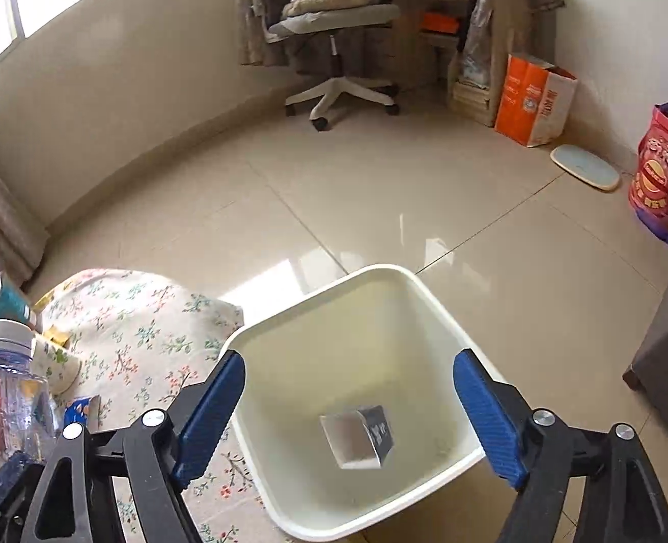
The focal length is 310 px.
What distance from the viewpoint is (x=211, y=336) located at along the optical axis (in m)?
0.336

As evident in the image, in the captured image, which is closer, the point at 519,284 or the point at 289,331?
the point at 289,331

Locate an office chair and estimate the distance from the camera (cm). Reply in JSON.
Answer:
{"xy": [330, 17], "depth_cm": 83.5}

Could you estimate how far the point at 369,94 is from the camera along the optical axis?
3.968 feet

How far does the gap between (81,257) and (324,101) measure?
1232 mm

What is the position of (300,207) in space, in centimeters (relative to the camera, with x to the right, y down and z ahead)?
(-9.6, -18.3, 88.2)

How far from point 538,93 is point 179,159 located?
155.6 cm

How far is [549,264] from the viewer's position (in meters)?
0.598

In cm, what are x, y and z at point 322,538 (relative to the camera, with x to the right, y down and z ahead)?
(-1.2, 19.5, 16.8)

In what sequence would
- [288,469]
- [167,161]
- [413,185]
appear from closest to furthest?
[288,469]
[413,185]
[167,161]

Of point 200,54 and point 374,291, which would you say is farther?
point 200,54

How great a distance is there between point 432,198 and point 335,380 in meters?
0.590

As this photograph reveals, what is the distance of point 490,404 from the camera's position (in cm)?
7.8

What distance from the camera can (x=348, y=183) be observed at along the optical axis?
922 mm

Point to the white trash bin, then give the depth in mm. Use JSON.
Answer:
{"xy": [299, 317], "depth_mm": 324}

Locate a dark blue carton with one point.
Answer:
(359, 434)

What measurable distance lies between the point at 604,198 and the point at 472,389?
1.051 metres

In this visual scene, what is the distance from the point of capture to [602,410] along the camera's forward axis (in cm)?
36.8

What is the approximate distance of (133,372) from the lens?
297 mm

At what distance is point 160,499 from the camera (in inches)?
1.76

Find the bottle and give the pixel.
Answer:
[12, 399]
